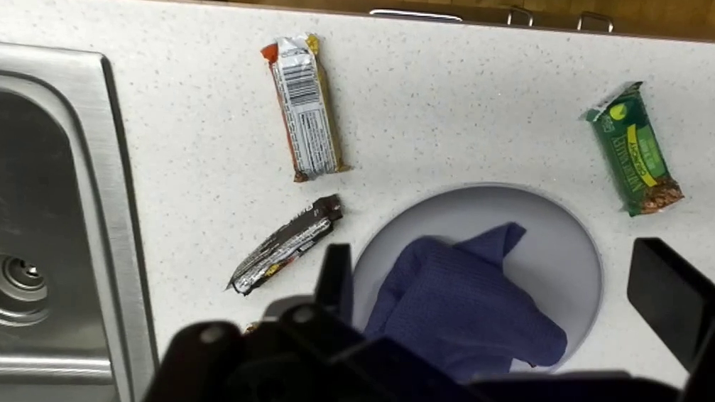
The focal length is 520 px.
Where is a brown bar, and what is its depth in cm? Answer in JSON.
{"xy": [285, 244], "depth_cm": 47.7}
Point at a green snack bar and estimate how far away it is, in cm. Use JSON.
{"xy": [634, 152], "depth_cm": 46.3}
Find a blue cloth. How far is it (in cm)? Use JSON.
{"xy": [464, 308], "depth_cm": 46.8}
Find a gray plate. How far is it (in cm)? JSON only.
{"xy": [559, 258], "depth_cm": 52.5}
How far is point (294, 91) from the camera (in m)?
0.42
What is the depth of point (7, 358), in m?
0.68
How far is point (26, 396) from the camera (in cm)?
65.7
